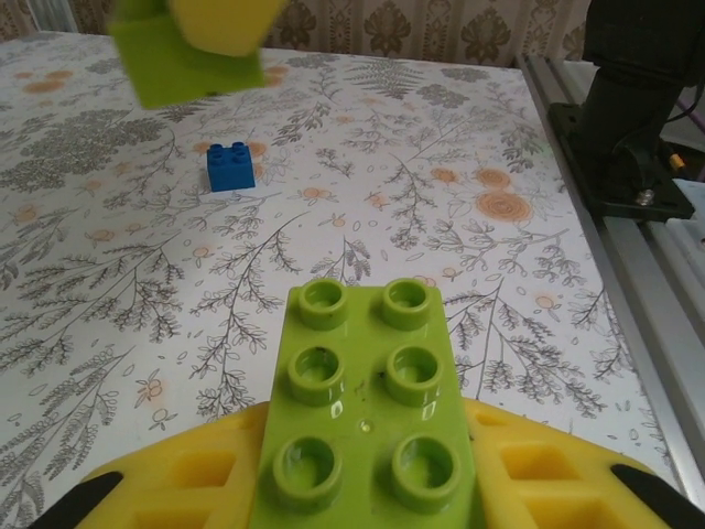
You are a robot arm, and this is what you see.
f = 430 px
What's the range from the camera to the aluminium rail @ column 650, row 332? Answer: 0.224 meters
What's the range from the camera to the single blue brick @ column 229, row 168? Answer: 0.305 meters
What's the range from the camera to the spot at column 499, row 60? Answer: 0.619 meters
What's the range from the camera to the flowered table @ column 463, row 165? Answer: 0.355 meters
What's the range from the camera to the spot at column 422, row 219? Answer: 0.294 meters
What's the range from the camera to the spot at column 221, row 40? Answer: 0.093 meters
